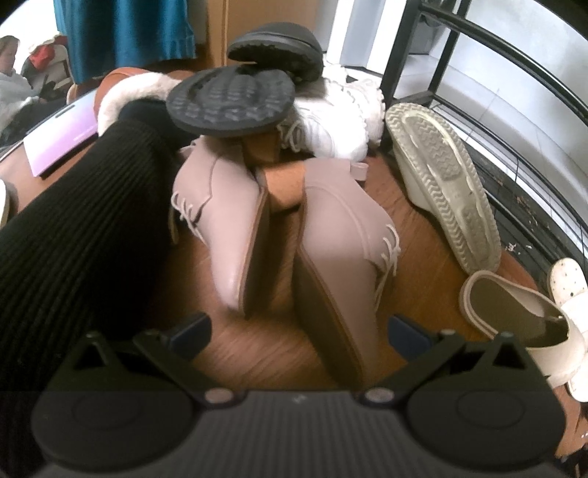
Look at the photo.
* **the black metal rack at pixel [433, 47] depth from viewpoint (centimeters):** 112.3
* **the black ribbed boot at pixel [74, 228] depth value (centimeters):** 12.6
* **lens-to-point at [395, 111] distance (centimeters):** 29.9
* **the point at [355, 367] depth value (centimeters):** 14.8
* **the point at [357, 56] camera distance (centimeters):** 62.0
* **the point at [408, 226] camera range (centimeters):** 32.1
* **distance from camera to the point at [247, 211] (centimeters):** 18.9
